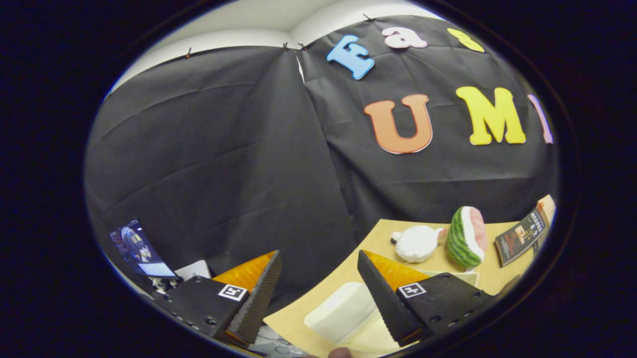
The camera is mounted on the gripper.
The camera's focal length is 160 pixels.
Please estimate how far the spot at [324, 274] lies from the small white soft toy at [415, 242]. In centimeters, please.
roughly 79.4 centimeters
Compute the depth of the small white soft toy at [415, 242] in camera coordinates. In centimeters, please.
roughly 41.7 centimeters
Say the depth of the spot at [443, 234]. In centimeters, please.
roughly 41.8 centimeters
